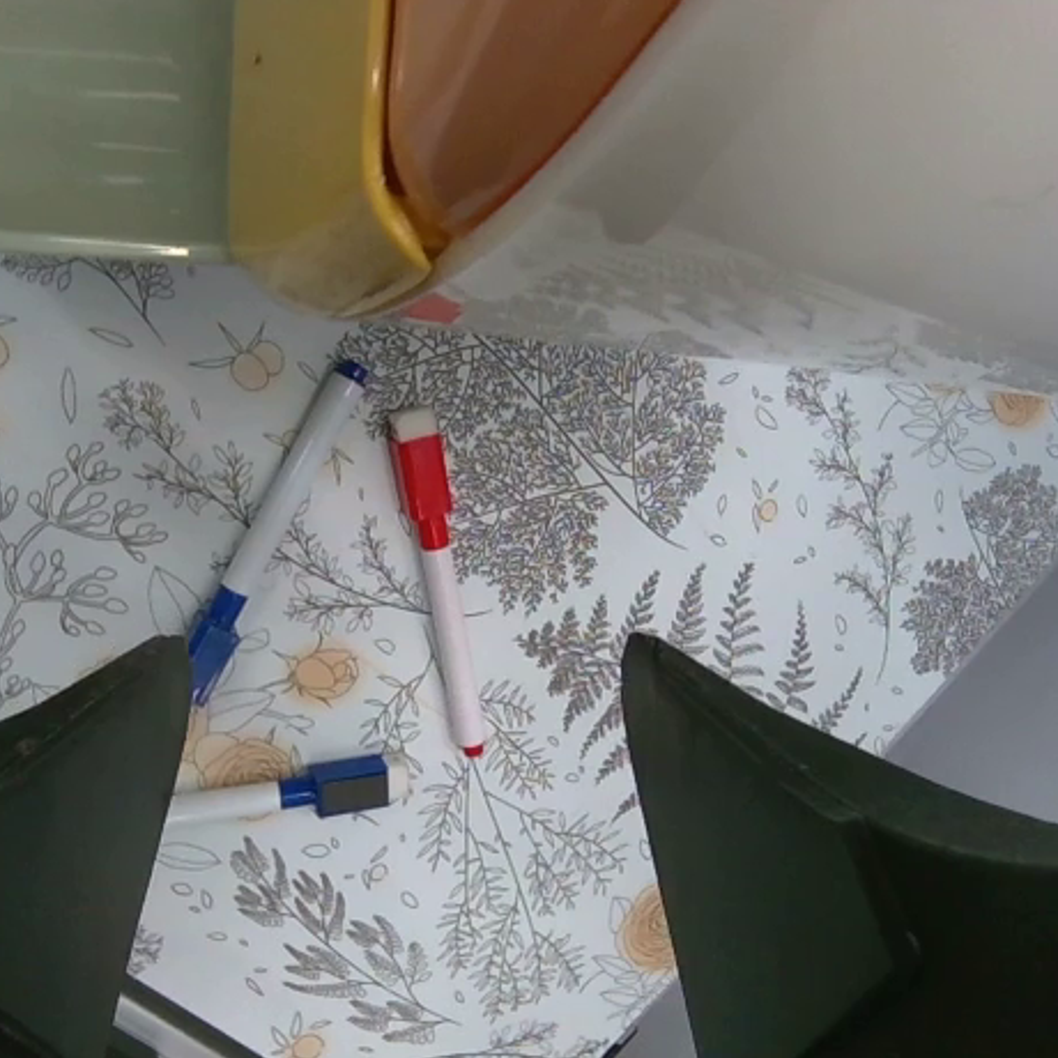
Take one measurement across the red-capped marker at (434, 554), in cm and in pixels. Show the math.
True size ~ 11.0 cm
Opposite edges: (411, 411), (468, 756)
Size in the image = sqrt((468 - 411)**2 + (756 - 411)**2) = 350 px
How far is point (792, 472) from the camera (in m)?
0.309
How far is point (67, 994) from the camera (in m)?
0.096
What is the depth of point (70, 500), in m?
0.239
